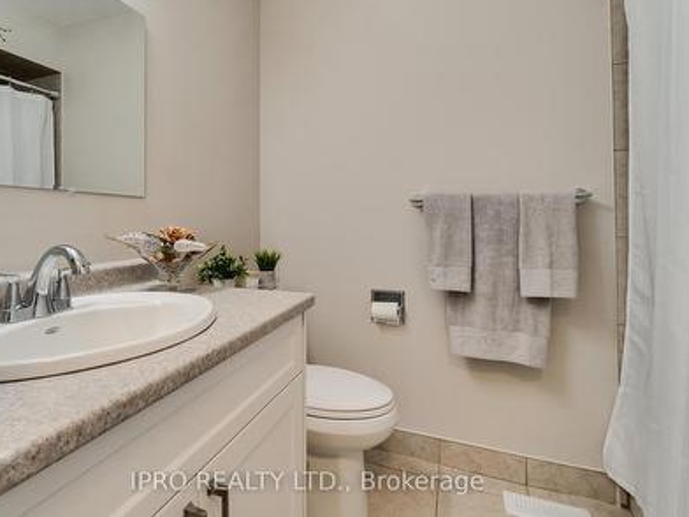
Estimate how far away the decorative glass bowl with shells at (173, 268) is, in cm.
108.0
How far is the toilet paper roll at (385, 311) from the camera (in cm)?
161.4
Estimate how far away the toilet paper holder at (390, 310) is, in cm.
164.1
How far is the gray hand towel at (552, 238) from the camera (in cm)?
136.4
